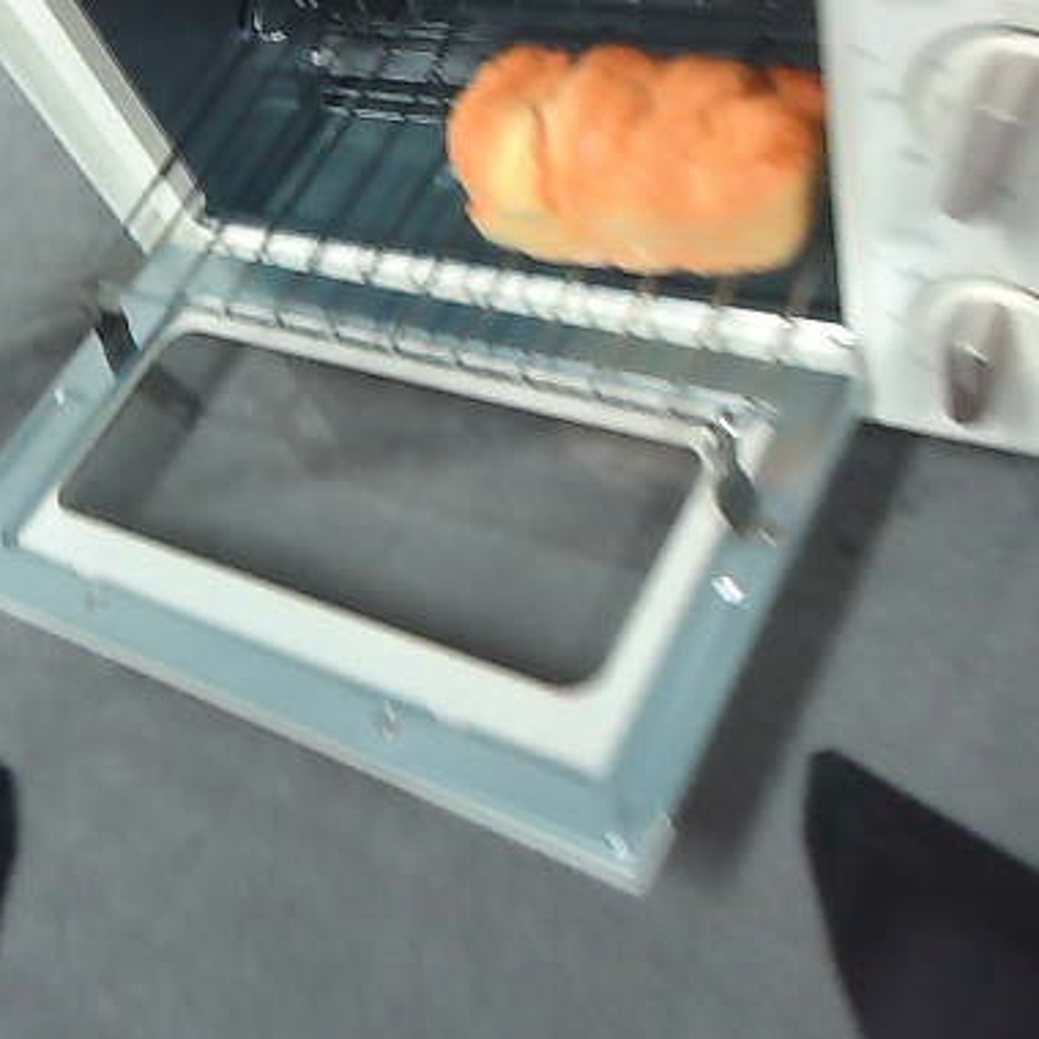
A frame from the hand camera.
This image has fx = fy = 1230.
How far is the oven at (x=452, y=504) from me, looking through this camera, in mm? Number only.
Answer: 439
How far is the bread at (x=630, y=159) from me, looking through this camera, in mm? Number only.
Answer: 332
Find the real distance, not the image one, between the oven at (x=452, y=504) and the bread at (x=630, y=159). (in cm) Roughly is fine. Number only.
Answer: 15
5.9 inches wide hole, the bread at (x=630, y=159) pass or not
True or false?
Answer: true
